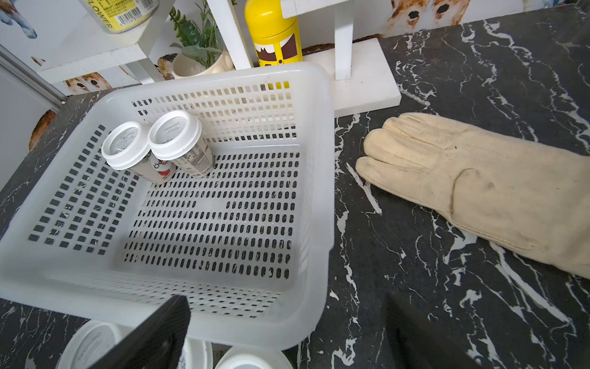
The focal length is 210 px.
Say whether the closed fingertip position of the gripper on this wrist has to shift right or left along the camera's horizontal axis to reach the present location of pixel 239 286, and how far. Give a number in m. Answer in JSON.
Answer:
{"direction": "left", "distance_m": 0.055}

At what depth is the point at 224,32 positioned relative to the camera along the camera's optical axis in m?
0.284

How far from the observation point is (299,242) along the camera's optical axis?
252mm

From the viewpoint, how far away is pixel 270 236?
26.5 cm

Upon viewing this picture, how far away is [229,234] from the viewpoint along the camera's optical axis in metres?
0.279

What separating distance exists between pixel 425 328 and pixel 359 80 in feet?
1.137

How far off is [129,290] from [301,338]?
0.567ft

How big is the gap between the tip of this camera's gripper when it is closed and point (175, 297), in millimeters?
48

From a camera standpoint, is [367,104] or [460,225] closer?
[460,225]

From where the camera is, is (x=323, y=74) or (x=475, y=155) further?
(x=475, y=155)

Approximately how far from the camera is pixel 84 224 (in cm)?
27.7

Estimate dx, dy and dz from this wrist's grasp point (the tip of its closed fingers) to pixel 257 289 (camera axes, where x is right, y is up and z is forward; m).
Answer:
(-0.033, -0.059, 0.141)

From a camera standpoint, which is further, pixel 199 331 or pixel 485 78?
pixel 485 78

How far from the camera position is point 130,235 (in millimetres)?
315

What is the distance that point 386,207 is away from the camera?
0.256 meters

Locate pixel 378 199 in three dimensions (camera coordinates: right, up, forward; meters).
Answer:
(0.118, -0.016, 0.263)

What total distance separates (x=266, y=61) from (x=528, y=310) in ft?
1.331

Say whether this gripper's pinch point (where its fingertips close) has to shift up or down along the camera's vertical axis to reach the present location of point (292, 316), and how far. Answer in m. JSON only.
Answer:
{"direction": "down", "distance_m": 0.029}

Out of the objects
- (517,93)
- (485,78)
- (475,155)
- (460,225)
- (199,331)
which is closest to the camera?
(199,331)

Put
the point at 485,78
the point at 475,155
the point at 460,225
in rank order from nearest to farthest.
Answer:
the point at 460,225 < the point at 475,155 < the point at 485,78

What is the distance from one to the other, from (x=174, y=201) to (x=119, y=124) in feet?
0.475

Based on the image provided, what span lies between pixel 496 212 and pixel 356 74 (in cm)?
26.0

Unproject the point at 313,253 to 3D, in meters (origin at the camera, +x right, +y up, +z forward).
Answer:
(0.020, -0.045, 0.150)

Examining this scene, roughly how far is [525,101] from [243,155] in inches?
15.77

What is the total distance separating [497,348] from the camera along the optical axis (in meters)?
0.183

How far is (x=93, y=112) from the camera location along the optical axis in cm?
30.5

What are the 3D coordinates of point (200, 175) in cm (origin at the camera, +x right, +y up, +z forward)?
(-13.5, 1.7, 32.6)
